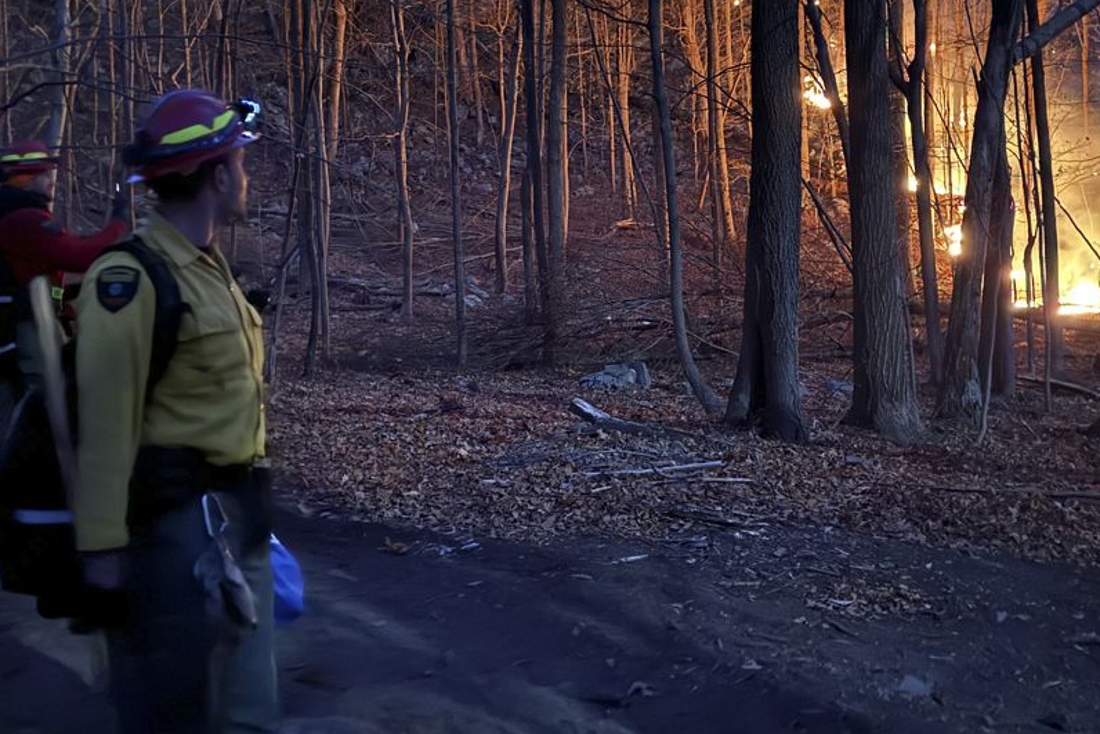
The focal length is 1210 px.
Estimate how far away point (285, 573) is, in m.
3.248
